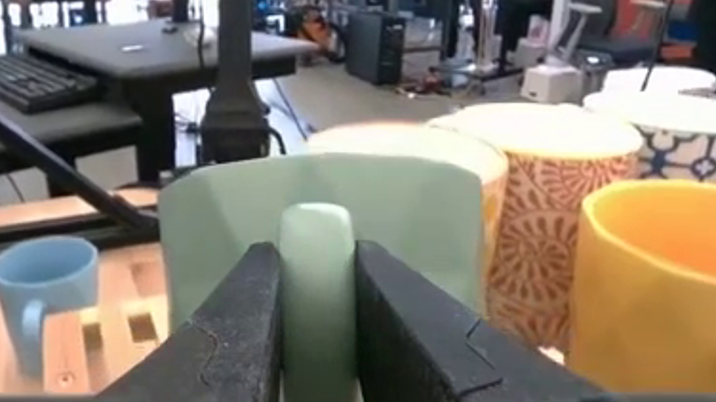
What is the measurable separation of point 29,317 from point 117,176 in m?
0.650

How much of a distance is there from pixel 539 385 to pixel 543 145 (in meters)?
0.233

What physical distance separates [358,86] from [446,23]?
36.82 inches

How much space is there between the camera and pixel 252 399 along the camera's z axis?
2.42 inches

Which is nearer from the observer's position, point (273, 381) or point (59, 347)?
point (273, 381)

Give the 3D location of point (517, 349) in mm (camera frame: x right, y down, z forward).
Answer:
(17, 16, 71)

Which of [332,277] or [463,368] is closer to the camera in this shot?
[463,368]

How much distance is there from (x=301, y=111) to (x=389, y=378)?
14.427 ft

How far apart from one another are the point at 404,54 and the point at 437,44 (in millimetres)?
300

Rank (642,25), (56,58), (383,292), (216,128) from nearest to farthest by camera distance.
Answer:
1. (383,292)
2. (216,128)
3. (56,58)
4. (642,25)

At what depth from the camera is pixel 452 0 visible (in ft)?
16.968

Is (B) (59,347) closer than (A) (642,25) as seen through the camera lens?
Yes

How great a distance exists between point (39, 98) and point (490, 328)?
3.659 ft

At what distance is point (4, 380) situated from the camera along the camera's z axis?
0.503 m

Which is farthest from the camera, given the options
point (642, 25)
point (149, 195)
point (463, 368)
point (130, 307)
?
point (642, 25)

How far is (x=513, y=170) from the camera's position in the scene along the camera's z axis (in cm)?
28.2

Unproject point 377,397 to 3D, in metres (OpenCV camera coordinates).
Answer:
(0.002, 0.028, 0.092)

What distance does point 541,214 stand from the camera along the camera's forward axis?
0.943ft

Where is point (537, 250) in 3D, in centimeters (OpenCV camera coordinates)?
(8.0, 2.2, 29.6)

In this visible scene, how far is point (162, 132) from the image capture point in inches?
41.92

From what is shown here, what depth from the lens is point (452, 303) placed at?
83 millimetres

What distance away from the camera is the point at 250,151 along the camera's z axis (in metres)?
0.759

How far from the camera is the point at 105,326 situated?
1.027 ft
